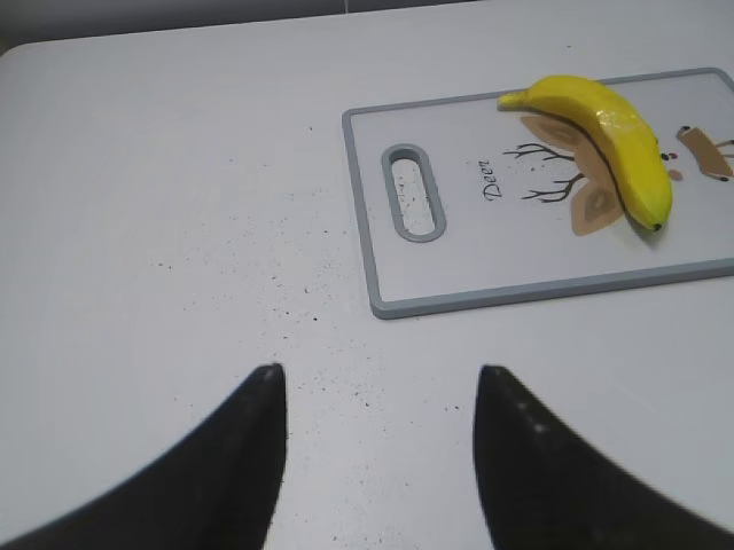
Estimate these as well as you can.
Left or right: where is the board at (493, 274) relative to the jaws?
right
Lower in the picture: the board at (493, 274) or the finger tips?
the finger tips
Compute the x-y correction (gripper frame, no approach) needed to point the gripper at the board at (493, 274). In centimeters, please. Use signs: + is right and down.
(8.4, 7.9)
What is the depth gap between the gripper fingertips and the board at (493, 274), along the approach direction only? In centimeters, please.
27.3
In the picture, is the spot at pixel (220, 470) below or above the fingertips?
below
